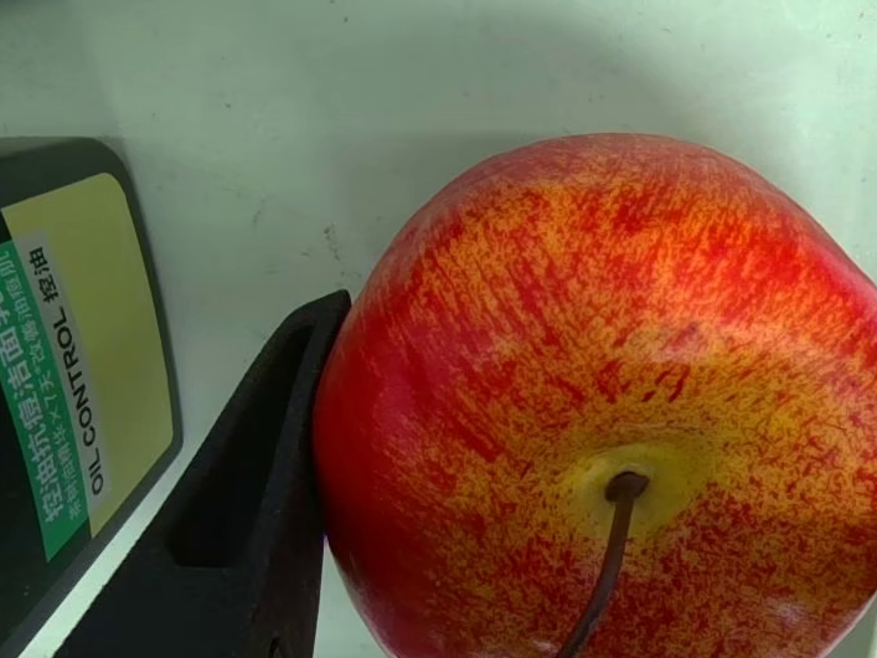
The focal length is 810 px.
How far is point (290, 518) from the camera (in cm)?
8.3
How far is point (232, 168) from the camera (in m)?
0.14
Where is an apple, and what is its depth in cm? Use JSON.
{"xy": [620, 405], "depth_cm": 7.8}
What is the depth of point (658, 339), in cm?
7.7
